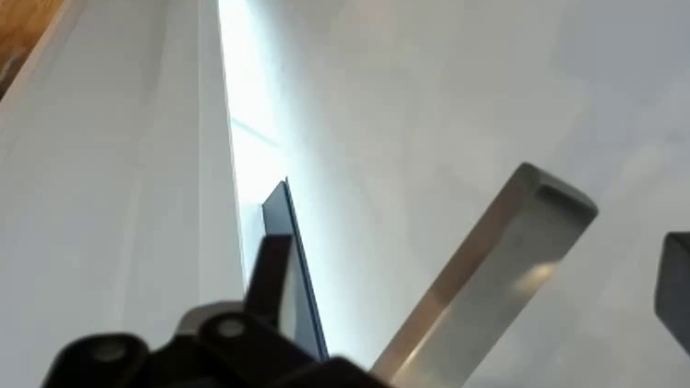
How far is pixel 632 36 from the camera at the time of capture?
10.30 inches

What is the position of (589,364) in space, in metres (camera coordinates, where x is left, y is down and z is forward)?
(-0.080, 0.055, 0.221)

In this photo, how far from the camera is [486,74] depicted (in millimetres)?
344

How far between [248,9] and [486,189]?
0.711m

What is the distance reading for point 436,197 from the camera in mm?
346

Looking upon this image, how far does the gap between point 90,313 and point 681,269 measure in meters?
0.219

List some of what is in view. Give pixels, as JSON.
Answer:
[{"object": "dark strip", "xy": [298, 263]}]

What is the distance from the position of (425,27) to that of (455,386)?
0.285 metres

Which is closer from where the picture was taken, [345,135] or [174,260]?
[174,260]

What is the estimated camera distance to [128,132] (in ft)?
1.367

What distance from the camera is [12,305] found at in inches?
10.12

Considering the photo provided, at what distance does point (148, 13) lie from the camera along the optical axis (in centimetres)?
62.4

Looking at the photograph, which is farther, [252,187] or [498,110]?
[252,187]

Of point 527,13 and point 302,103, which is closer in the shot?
point 527,13

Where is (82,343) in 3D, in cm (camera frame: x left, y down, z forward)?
(4.2, 2.4, 10.9)

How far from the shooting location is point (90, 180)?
0.354m

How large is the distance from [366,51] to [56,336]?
1.043 feet

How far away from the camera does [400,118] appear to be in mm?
412
